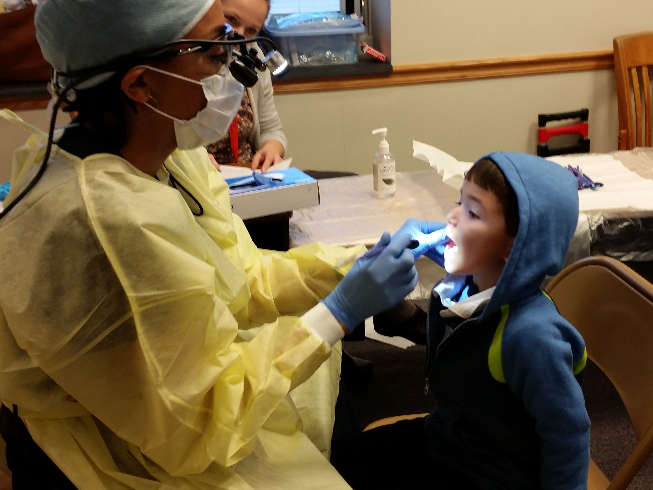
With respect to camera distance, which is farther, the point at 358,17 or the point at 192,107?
the point at 358,17

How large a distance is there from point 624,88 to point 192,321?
2.53 metres

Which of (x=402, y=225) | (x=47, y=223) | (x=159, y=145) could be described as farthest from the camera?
(x=402, y=225)

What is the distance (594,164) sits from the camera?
2.02 metres

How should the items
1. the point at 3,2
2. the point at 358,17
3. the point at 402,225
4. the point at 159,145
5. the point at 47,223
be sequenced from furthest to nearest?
1. the point at 358,17
2. the point at 3,2
3. the point at 402,225
4. the point at 159,145
5. the point at 47,223

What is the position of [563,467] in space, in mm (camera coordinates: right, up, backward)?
(359, -336, -1042)

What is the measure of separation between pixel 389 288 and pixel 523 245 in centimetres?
22

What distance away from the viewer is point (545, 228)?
109 centimetres

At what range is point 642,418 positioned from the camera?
3.54 ft

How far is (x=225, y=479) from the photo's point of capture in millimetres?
1041

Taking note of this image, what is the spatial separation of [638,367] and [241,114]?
1582 millimetres

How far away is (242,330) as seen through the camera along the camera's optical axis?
1397mm

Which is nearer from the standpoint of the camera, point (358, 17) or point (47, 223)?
point (47, 223)

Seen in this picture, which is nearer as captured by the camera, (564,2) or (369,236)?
(369,236)

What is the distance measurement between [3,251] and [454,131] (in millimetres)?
2357

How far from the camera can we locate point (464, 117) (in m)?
3.03

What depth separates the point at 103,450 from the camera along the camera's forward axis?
1037mm

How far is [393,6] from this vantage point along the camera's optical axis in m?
2.80

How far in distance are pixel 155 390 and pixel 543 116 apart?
8.10ft

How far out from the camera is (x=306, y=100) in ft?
9.49

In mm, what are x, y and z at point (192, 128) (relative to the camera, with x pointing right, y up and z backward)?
(-203, 178, -1098)

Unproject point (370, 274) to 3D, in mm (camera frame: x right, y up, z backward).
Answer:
(71, -47, -1115)

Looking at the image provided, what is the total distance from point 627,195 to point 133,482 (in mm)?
1383
